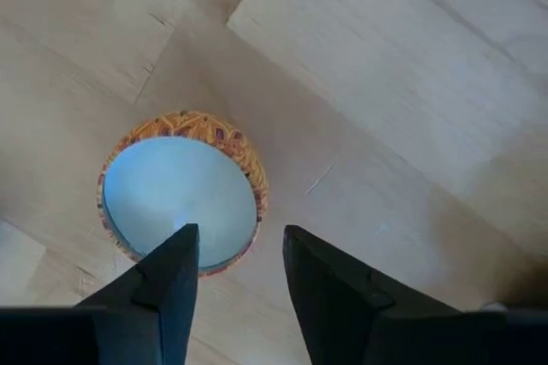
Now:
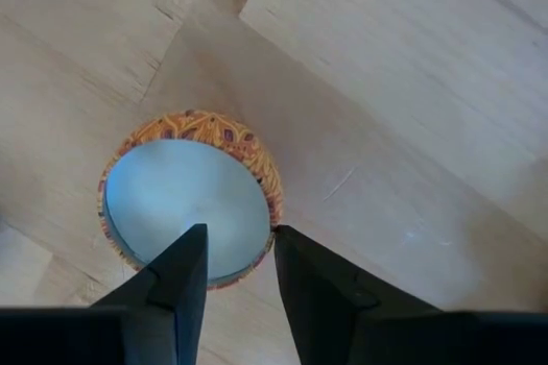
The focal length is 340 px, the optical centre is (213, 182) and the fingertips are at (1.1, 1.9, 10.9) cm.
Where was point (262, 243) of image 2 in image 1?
[249, 233]
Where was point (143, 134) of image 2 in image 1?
[141, 131]
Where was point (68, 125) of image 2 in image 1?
[65, 124]
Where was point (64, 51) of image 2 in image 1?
[62, 53]
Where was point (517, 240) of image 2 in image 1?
[477, 232]
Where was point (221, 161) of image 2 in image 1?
[213, 157]
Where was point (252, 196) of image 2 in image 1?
[240, 190]
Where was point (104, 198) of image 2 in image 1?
[103, 191]
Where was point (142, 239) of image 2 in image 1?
[137, 230]
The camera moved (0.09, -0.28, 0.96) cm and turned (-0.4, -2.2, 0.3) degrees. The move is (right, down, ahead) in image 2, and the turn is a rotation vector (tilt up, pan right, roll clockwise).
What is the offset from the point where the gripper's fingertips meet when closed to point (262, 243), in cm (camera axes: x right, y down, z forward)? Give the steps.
Same point in image 1: (249, 233)
Lens distortion: small, but the parallax is too slight for a reliable depth
Depth by eye ≈ 10.9 cm
Right of the camera = (x - centre x) × depth / focal length = (262 - 213) × 10.9 / 340 = 1.6 cm
Down from the camera = (y - centre y) × depth / focal length = (243 - 182) × 10.9 / 340 = 2.0 cm
From the fingertips = (right, down, depth) - fingertips = (1.6, 2.0, 10.9) - (1.1, 1.9, 10.9) = (0.5, 0.1, 0.0) cm
Between the fingers? yes
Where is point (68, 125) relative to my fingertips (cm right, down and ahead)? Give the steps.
Same point in image 1: (65, 124)
Lens distortion: small
With the camera's turn undone = (65, 124) rotated by (0.4, 2.2, -0.3) degrees = (80, 123)
Shift in x = 80 - 68 = 12 px
Pixels from centre = 80 - 213 = -133 px
Depth = (focal length × move right - pixels from centre × move ahead) / shift = (340 × 0.09 - (-133) × 0.96) / 12 = (30.6 - (-127.68)) / 12 = 158.28 / 12 = 13.2 cm
Right of the camera = (x - centre x) × depth / focal length = (68 - 213) × 13.2 / 340 = -5.6 cm
Down from the camera = (y - centre y) × depth / focal length = (125 - 182) × 13.2 / 340 = -2.2 cm
From the fingertips = (right, down, depth) - fingertips = (-5.6, -2.2, 13.2) - (1.1, 1.9, 10.9) = (-6.7, -4.1, 2.3) cm
Between the fingers? no
